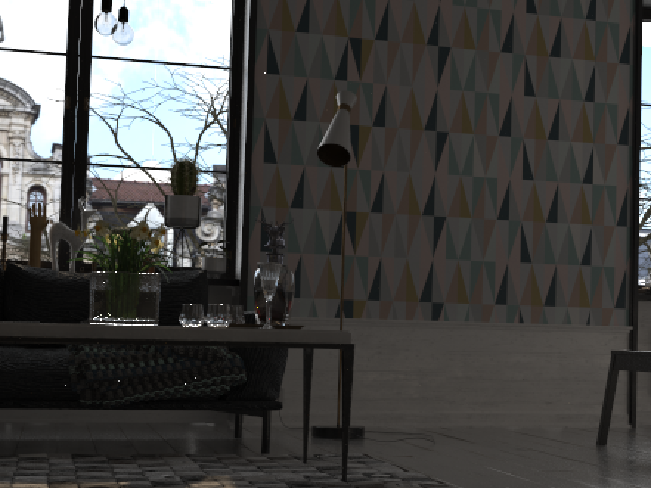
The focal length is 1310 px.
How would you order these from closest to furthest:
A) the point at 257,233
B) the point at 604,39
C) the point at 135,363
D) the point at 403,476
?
the point at 403,476 < the point at 135,363 < the point at 257,233 < the point at 604,39

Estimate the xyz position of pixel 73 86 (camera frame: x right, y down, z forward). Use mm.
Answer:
(-1345, -850, 7273)

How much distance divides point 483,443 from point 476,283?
1460 millimetres

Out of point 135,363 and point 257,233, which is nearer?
point 135,363

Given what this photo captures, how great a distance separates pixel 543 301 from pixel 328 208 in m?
1.37

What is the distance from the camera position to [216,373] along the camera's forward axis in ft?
17.7

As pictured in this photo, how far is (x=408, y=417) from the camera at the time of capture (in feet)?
23.9

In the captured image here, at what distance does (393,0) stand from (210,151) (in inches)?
1229

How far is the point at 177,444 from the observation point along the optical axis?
230 inches

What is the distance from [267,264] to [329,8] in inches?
125

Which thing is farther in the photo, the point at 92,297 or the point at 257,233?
the point at 257,233

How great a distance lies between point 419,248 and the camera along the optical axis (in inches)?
291

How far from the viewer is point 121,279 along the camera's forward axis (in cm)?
440

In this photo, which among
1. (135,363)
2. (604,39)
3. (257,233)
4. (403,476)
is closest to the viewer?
(403,476)

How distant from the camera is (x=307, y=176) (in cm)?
729

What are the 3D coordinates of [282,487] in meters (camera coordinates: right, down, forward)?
(-0.13, 0.75, 4.07)

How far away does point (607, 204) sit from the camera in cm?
763

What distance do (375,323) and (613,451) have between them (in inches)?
73.9

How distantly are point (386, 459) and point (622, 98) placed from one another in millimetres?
3357

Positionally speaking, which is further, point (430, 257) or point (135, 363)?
point (430, 257)

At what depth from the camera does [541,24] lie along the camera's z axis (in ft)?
25.0

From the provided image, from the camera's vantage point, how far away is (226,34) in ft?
127

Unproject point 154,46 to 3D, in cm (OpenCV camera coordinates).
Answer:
(-483, -565, 3829)
